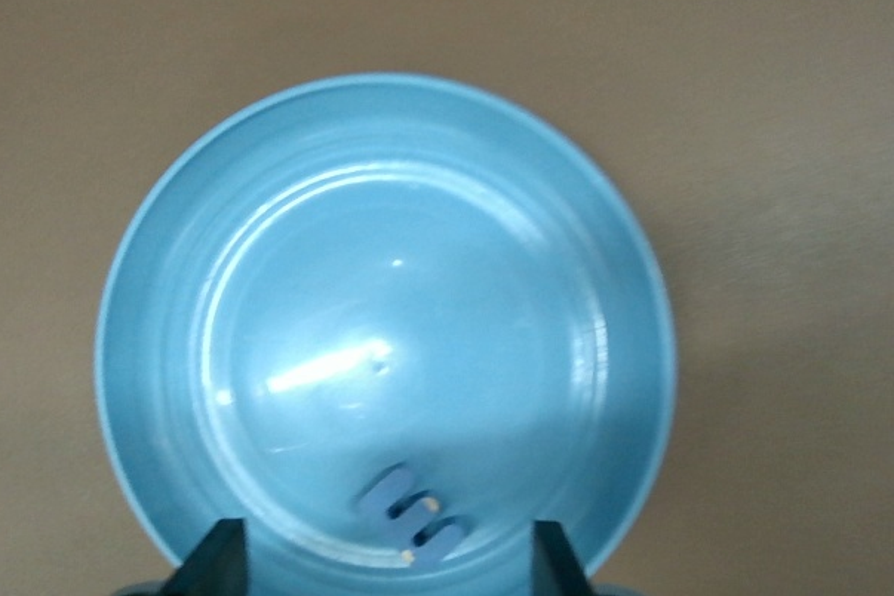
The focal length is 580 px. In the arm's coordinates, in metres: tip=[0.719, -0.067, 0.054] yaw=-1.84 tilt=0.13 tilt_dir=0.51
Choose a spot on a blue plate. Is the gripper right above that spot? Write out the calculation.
Blue plate: at (381, 277)
Going straight down, the gripper lands at: (407, 513)
Gap right in the image ≈ -0.010 m
Gap up in the image ≈ 0.088 m
Image right, in the arm's axes = (cos(yaw), sin(yaw)) = (cos(-1.84), sin(-1.84)) = (-0.266, -0.964)
Image up, in the arm's axes = (-sin(yaw), cos(yaw)) = (0.964, -0.266)
Move = gap right × image right + gap up × image up = -0.010 × (-0.266, -0.964) + 0.088 × (0.964, -0.266) = (0.087, -0.014) m
Goal = tip + move = (0.719, -0.067) + (0.087, -0.014) = (0.806, -0.081) m
Length of the move = √(0.087² + (-0.014)²) = 0.088 m
Lined up (within 0.02 m)? 0.088 ≥ 0.02, so no
